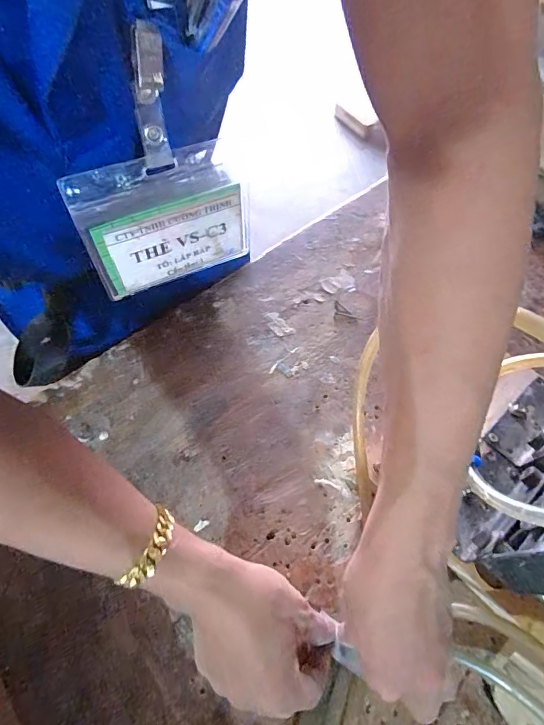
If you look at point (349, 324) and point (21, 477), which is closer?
point (21, 477)

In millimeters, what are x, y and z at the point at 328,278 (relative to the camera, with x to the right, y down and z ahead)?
(70, -104, 500)

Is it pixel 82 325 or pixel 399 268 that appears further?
pixel 82 325

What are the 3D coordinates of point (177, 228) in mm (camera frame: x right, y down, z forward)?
(-57, -81, 244)

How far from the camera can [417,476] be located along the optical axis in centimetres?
21.1

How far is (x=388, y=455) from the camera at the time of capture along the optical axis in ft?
0.767

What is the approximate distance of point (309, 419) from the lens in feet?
1.336

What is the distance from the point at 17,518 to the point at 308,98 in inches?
96.70

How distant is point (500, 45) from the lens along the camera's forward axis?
5.91 inches

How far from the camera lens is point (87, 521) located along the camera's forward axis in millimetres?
230

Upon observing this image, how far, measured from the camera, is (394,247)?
0.206 m

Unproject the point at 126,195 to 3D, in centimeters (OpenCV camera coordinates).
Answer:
(-7.8, -8.9, 21.5)

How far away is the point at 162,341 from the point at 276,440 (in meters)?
0.169

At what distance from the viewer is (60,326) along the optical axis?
38.9 cm

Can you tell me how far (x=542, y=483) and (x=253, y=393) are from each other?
0.867 ft

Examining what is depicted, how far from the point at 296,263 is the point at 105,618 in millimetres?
415

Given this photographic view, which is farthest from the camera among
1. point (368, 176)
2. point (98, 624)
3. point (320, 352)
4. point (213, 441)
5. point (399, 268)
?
point (368, 176)

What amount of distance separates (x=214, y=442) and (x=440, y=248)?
0.282m

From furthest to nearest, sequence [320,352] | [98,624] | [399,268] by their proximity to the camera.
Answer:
1. [320,352]
2. [98,624]
3. [399,268]

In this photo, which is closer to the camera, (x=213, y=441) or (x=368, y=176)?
(x=213, y=441)

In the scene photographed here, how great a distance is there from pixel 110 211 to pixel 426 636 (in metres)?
0.298

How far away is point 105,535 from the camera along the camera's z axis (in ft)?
0.764

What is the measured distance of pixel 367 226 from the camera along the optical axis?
0.547 meters
